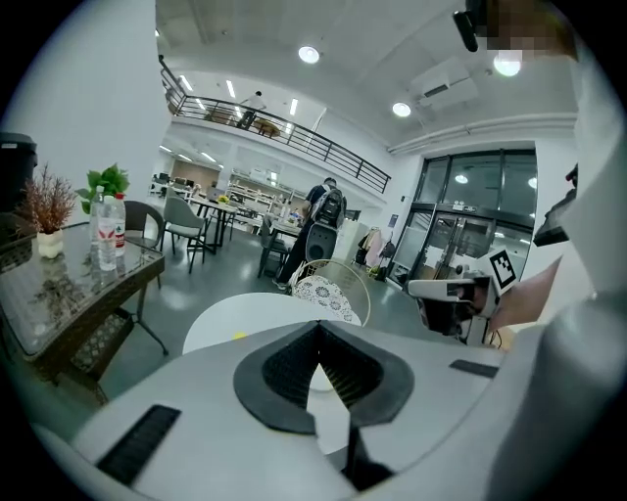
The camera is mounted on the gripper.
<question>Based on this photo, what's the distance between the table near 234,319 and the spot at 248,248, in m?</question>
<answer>I get 2.861 meters.</answer>
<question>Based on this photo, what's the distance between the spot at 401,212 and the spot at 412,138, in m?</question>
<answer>I get 2.788 meters.</answer>
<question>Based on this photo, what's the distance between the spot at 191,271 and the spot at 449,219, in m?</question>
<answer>I get 5.530 meters.</answer>
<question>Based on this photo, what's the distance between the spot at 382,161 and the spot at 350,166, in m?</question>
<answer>I get 1.493 meters.</answer>
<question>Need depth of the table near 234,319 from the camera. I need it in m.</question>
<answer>Somewhere near 0.361 meters.</answer>
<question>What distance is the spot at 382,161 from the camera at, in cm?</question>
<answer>Roughly 498.1 centimeters from the viewpoint.</answer>
